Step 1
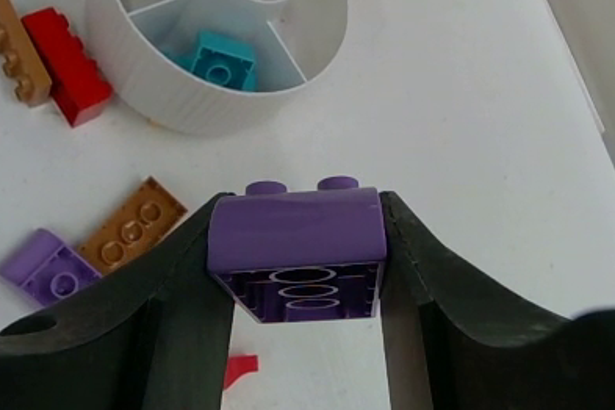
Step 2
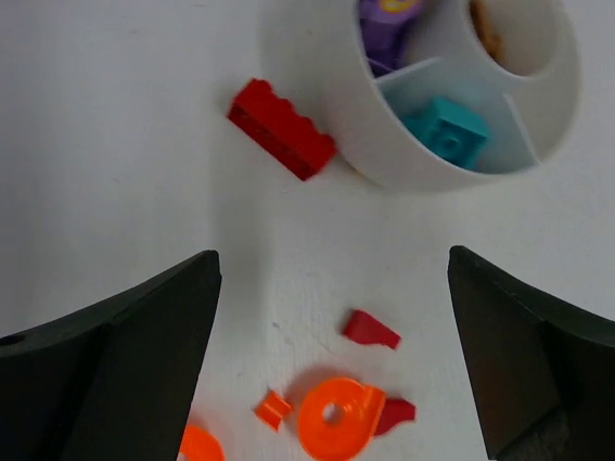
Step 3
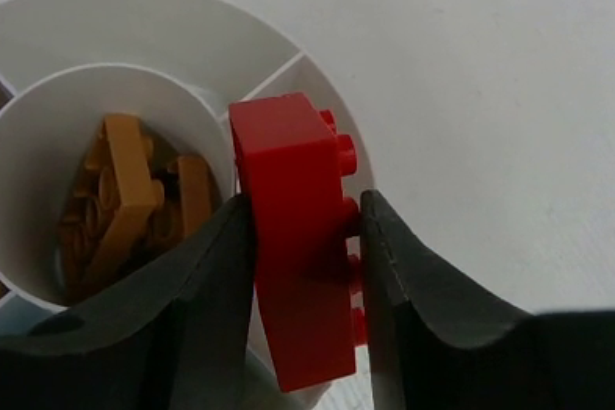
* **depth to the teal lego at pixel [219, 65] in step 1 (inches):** 13.2
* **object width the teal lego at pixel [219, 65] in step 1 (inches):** 1.5
